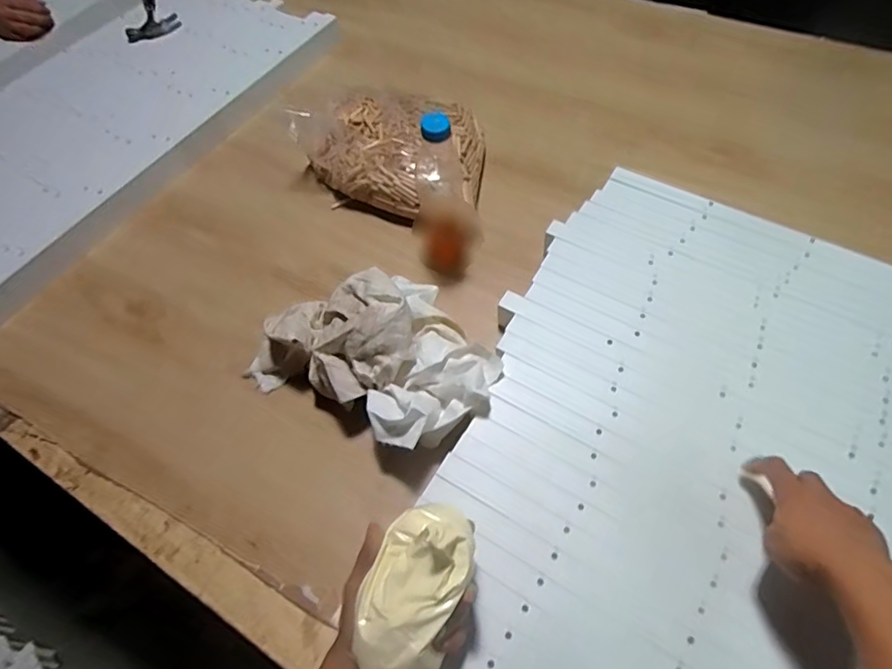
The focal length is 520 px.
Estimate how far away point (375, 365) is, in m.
0.548
